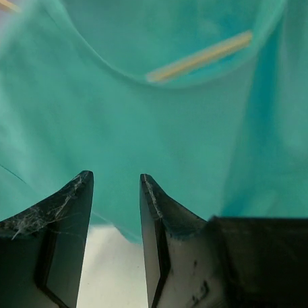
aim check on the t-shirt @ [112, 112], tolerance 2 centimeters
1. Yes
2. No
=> 2
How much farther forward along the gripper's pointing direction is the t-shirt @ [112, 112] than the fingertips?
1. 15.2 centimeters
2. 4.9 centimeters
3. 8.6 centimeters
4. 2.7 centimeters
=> 3
